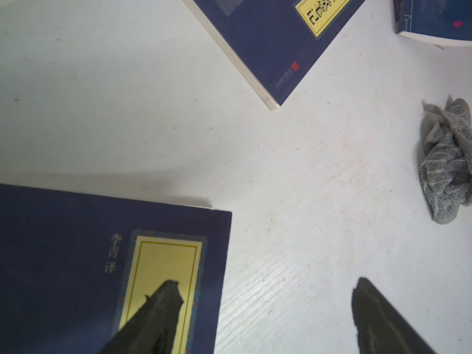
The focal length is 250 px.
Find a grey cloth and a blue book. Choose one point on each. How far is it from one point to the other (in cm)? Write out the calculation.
Grey cloth: at (457, 178), depth ≈ 28.9 cm
Blue book: at (460, 5), depth ≈ 31.8 cm
Gap across the image ≈ 20.3 cm
Depth gap = 31.8 - 28.9 = 2.9 cm
Straight-line distance = √(gap across the image² + depth gap²) = √(20.3² + 2.9²) = 20.5 cm
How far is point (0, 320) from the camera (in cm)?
9.9
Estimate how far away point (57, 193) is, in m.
0.112
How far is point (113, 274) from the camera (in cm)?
11.5
